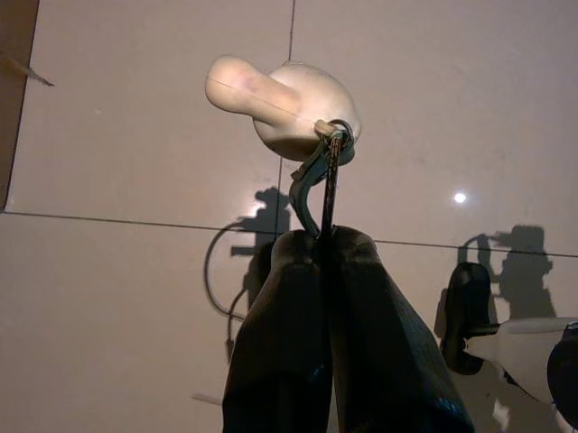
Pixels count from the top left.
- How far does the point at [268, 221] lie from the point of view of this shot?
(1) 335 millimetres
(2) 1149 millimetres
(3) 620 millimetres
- 3
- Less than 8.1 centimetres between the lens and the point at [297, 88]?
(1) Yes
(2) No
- 2
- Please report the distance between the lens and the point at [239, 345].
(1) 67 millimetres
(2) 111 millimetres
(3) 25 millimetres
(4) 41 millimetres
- 1
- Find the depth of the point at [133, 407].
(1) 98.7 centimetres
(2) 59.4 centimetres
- 2
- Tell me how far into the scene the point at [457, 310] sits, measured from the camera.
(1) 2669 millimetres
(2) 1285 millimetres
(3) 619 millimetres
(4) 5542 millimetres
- 3
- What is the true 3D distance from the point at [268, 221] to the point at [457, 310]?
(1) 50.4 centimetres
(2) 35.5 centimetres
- 2
